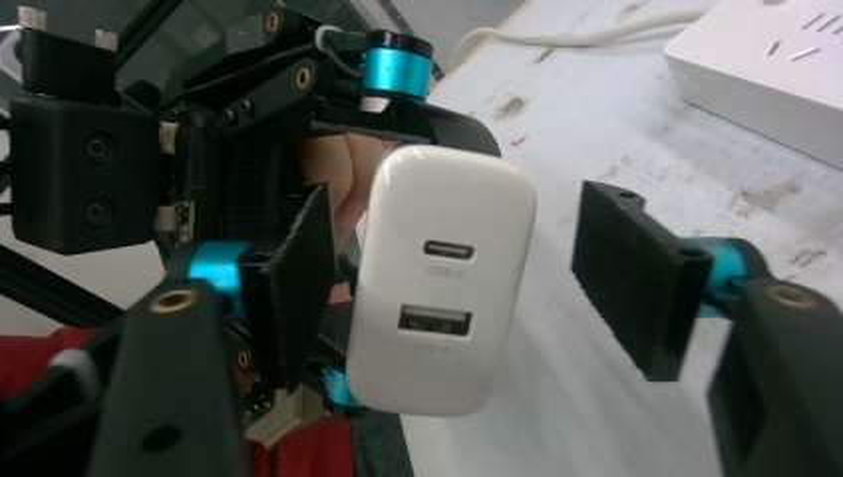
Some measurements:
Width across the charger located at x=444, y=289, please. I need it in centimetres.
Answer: My estimate is 2.6 cm.
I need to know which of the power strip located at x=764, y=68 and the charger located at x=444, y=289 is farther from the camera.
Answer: The power strip, I'd say.
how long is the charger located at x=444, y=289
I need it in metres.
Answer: Around 0.046 m long.
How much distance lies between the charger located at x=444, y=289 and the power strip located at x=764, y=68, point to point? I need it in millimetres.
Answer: Somewhere around 169 mm.
